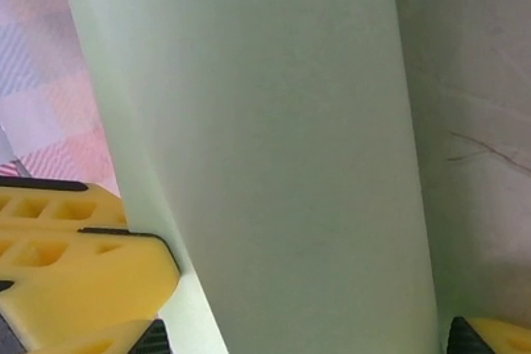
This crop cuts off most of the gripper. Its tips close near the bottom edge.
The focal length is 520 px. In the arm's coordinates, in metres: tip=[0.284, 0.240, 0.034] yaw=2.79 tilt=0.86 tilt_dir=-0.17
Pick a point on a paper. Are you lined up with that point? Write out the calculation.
Paper: pixel (265, 98)
Going straight down, the gripper lands at: (307, 345)
Offset right in the picture: about -0.005 m
Offset up in the picture: about 0.049 m
Picture right, in the arm's axes = (cos(yaw), sin(yaw)) = (cos(2.79), sin(2.79)) = (-0.939, 0.344)
Picture up, in the arm's axes = (-sin(yaw), cos(yaw)) = (-0.344, -0.939)
Move = offset right * picture right + offset up * picture up = -0.005 * (-0.939, 0.344) + 0.049 * (-0.344, -0.939) = (-0.012, -0.048) m
Goal = tip + move = (0.284, 0.240) + (-0.012, -0.048) = (0.272, 0.192) m
Distance to move = sqrt((-0.012)^2 + (-0.048)^2) = 0.049 m
Lined up (within 0.02 m)? 0.049 >= 0.02, so no
